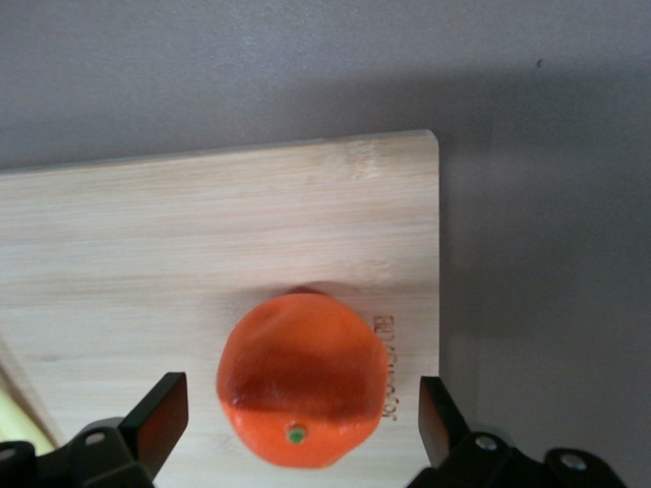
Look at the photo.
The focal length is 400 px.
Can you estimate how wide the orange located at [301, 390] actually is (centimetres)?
7.0

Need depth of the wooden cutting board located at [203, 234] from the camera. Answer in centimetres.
18.8

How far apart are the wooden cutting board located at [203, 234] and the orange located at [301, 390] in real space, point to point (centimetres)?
8.8

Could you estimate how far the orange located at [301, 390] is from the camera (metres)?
0.147

